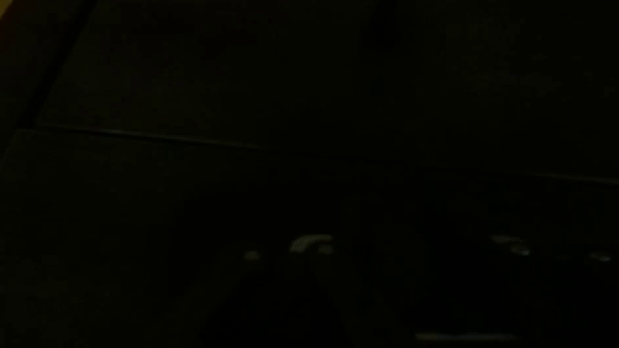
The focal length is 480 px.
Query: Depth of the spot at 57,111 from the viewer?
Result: Looks like 8.0 inches.
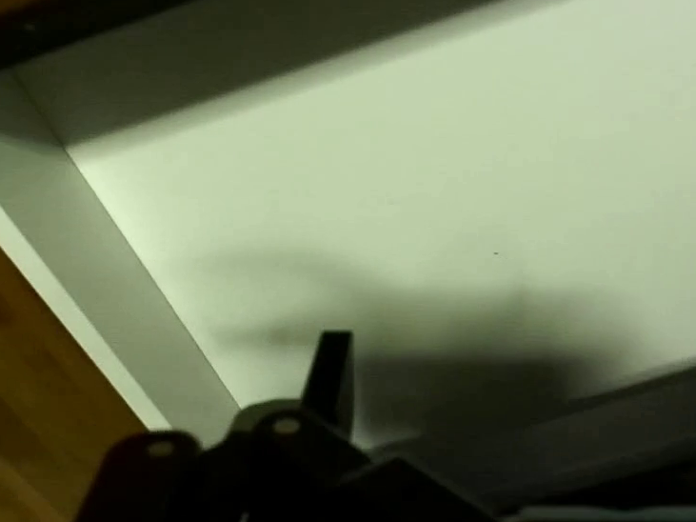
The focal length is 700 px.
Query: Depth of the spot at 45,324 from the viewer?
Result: Looks like 67.9 inches.
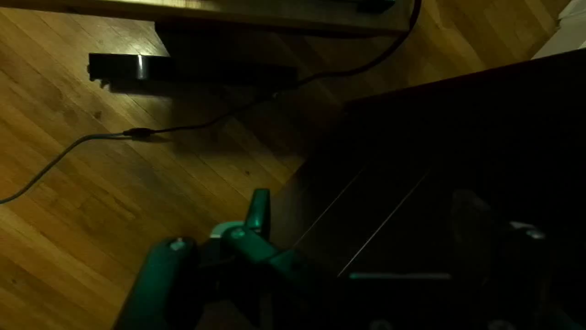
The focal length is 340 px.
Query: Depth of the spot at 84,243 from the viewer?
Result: Looks like 45.6 inches.
